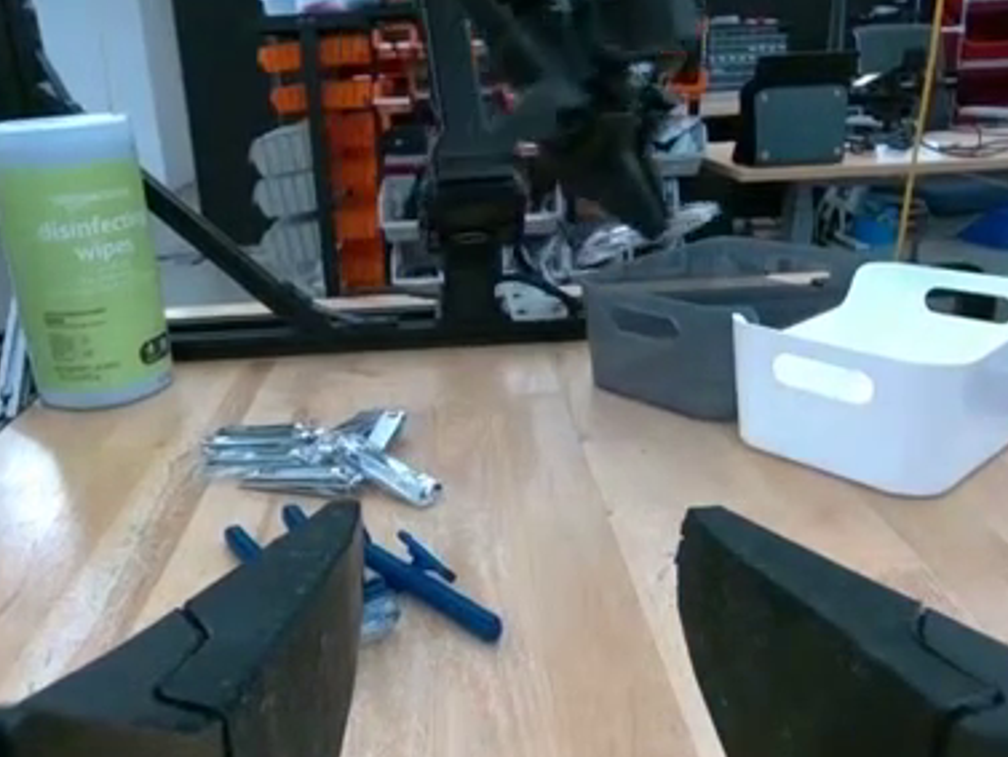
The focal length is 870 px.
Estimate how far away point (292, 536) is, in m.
0.094
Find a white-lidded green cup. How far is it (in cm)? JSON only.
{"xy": [62, 159], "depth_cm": 59.2}
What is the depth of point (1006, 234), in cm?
336.4
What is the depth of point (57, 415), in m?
0.650
